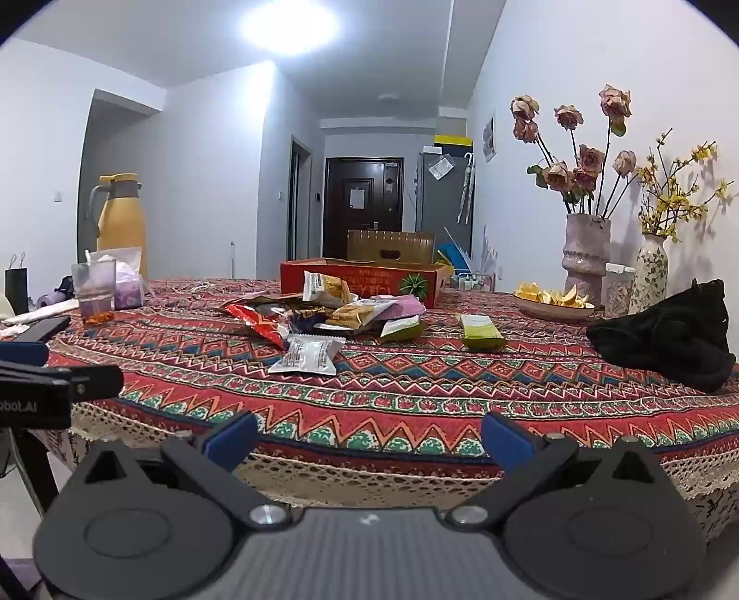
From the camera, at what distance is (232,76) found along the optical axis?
2.514 meters

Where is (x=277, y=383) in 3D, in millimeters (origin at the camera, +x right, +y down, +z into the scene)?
(-80, 43, 285)

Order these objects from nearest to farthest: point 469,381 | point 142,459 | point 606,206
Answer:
point 142,459, point 469,381, point 606,206

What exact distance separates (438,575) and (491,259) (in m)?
2.513

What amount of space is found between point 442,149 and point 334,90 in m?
1.595

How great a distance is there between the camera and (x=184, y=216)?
292.7 centimetres

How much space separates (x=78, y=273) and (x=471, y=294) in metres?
0.849

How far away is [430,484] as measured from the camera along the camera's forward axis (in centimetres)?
18.5

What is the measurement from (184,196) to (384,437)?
3560mm

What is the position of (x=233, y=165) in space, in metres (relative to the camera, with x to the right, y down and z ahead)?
(-1.288, -1.576, 2.757)

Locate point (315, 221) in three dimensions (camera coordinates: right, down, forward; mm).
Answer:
(-807, -1612, 4747)

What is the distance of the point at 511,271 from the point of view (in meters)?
1.828

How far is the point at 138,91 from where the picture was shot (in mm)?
2223

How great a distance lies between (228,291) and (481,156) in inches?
104.11

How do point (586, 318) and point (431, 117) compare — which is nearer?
point (586, 318)

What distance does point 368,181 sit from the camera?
15.562 feet

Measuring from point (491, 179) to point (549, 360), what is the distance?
2354 millimetres

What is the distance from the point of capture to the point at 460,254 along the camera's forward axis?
106.76 inches

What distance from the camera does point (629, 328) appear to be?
0.356 metres

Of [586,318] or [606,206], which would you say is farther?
[606,206]

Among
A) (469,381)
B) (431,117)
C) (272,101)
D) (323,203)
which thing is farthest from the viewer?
(323,203)

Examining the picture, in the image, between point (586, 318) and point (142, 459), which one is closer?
point (142, 459)

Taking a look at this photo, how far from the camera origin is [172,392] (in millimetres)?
247
